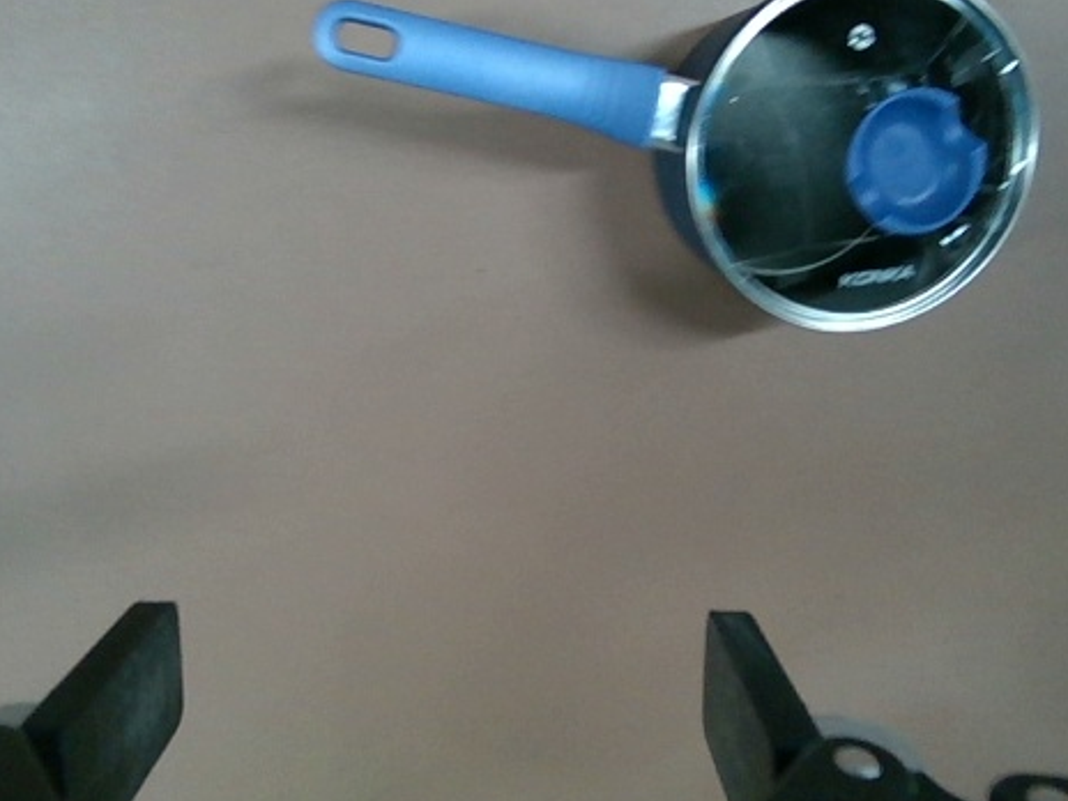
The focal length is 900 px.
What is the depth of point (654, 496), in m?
0.546
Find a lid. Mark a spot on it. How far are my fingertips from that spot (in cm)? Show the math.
Where the fingertips would meet: pixel (443, 660), depth ≈ 16.4 cm
Lid: pixel (811, 208), depth ≈ 42.9 cm
Ahead = object depth - fingertip depth = 42.9 - 16.4 = 26.5 cm
Right of the fingertips ≈ 16.1 cm
Down from the fingertips ≈ -11.8 cm
Straight-line distance = sqrt(ahead^2 + right^2 + down^2) = sqrt(26.5^2 + 16.1^2 + (-11.8)^2) = 33.2 cm
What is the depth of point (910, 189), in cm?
37.4
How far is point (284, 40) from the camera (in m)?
0.470
